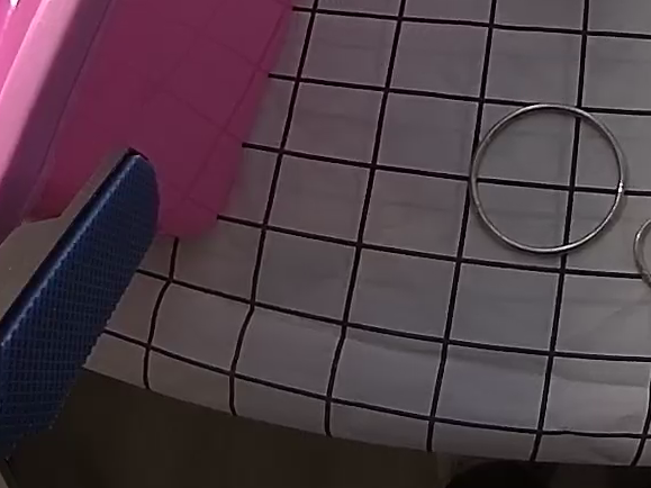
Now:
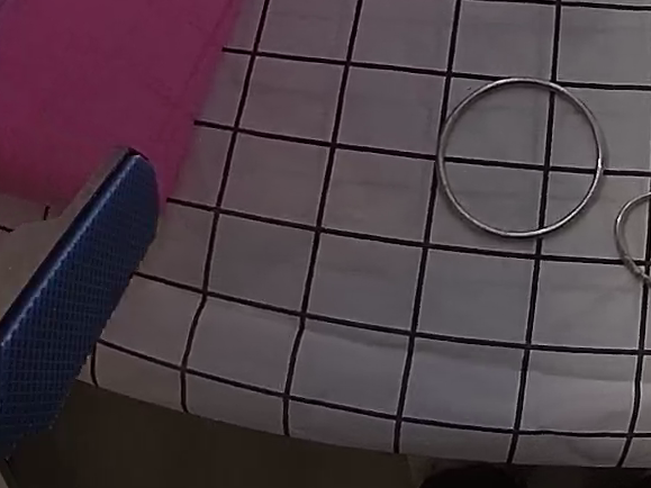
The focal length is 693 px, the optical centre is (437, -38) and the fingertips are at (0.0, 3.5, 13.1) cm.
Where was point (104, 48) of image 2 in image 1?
[164, 86]
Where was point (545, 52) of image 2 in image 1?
[572, 79]
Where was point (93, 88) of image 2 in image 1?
[155, 122]
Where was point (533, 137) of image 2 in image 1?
[559, 159]
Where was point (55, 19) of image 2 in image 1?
[123, 65]
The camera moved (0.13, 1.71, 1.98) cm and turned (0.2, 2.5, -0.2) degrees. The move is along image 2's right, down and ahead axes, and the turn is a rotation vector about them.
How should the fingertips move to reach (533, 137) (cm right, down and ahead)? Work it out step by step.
In image 1: (559, 159)
Lens distortion: too large to triangulate
Depth ≈ 29.2 cm
Right of the camera ≈ 4.2 cm
Down from the camera ≈ 7.6 cm
From the fingertips = (right, down, depth) − fingertips = (4.2, 7.6, 29.2) − (0.0, 3.5, 13.1) = (4.2, 4.1, 16.1) cm
Between the fingers? no
